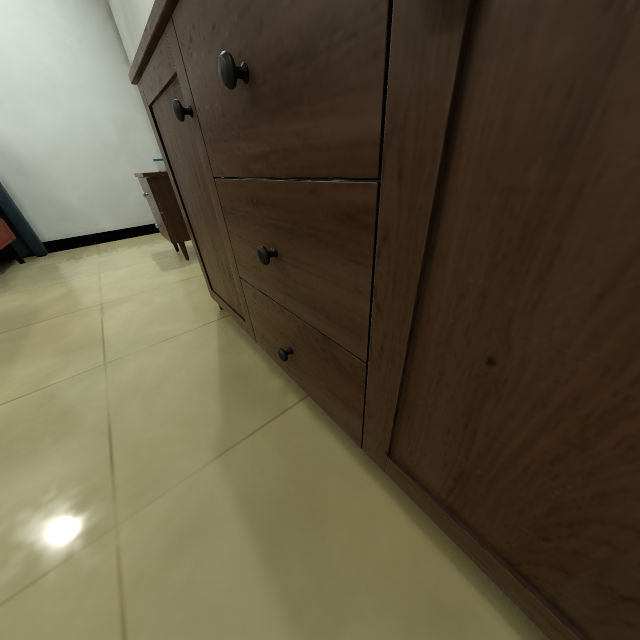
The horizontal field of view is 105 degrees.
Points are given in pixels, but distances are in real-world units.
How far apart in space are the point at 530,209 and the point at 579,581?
0.354 meters

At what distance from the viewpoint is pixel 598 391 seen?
0.168 m

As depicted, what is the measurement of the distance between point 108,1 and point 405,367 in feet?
11.366

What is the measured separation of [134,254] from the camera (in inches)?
78.94

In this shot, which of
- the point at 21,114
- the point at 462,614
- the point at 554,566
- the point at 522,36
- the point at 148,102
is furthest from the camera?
the point at 21,114

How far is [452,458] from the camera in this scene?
305 millimetres

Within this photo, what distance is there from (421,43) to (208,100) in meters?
0.412

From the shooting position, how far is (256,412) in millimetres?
657

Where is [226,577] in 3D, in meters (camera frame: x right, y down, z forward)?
(-0.153, 0.422, 0.397)

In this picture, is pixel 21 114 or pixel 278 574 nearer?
pixel 278 574

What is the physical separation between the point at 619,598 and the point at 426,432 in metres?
0.189

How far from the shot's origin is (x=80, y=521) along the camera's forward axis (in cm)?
47.3

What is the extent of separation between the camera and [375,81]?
0.195 m

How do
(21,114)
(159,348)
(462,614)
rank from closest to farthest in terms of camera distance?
1. (462,614)
2. (159,348)
3. (21,114)

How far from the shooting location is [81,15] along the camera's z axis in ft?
6.015

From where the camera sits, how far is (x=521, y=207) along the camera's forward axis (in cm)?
16.2

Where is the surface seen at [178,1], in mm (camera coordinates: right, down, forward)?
(-219, -493, 375)

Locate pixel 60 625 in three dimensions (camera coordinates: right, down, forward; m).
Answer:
(-0.391, 0.461, 0.365)

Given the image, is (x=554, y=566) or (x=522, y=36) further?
(x=554, y=566)

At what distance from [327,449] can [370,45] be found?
0.636m

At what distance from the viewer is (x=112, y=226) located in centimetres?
240.8

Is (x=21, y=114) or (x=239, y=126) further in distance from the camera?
(x=21, y=114)

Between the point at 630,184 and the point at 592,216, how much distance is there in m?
0.018
